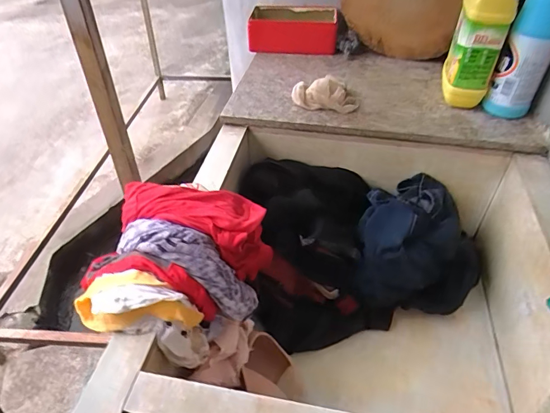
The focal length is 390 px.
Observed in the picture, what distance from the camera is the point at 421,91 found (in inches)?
31.53

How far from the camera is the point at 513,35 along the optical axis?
2.146 ft

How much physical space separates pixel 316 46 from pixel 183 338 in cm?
72.9

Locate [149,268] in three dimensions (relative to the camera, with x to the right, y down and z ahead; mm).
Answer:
(-141, 70, 444)

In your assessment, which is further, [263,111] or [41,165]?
[41,165]

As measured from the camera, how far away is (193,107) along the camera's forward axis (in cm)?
250.0

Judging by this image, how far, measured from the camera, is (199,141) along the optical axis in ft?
7.11

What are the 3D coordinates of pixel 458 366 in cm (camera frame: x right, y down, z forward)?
(28.5, 24.9, 61.3)

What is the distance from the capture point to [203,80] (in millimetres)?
2627

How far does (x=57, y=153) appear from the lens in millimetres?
2140

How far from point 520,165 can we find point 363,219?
0.27 m

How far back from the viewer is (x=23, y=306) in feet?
4.68

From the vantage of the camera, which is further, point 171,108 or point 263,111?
point 171,108

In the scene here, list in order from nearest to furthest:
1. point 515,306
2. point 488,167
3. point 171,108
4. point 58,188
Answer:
point 515,306, point 488,167, point 58,188, point 171,108

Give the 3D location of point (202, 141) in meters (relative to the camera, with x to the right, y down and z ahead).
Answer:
(-0.399, -0.356, 2.156)

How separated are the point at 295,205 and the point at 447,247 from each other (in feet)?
0.81

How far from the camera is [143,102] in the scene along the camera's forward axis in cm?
252.0

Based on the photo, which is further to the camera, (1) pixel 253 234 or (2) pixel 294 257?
(2) pixel 294 257

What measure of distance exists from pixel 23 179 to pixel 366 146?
195.2cm

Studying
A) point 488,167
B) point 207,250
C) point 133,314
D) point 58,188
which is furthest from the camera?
point 58,188

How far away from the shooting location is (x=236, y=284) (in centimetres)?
48.1

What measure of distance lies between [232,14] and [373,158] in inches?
27.56

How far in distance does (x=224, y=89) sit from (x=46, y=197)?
1.27 meters
